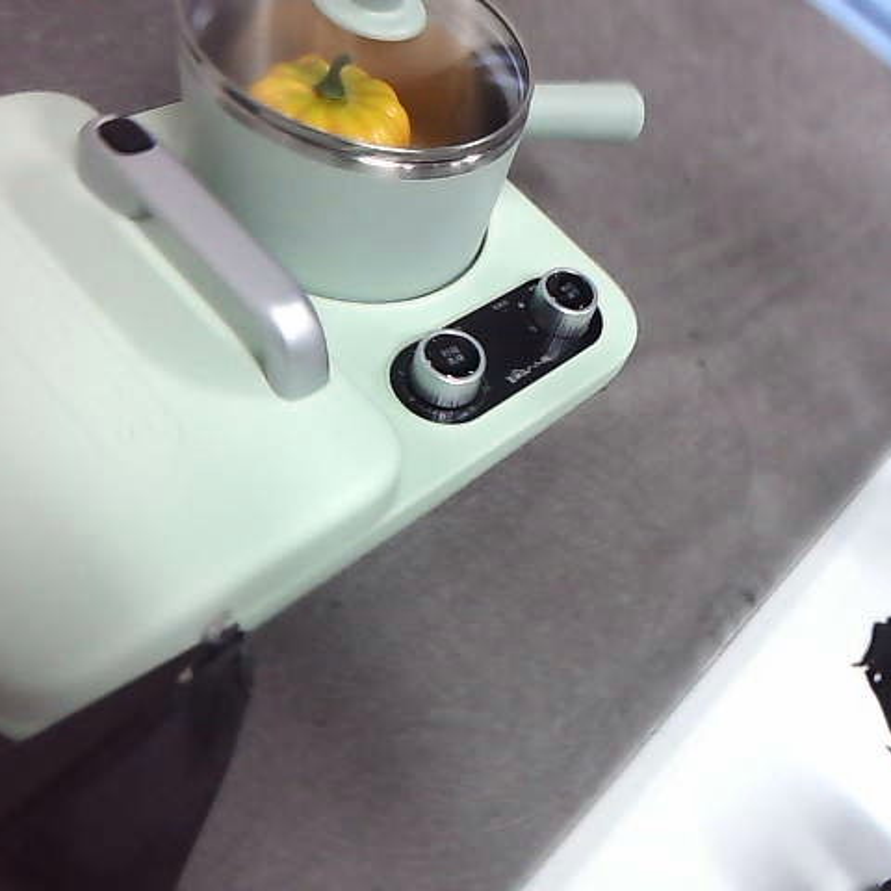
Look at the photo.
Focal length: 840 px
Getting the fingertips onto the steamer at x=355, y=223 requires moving 91 millimeters left, 33 millimeters up and 272 millimeters forward.
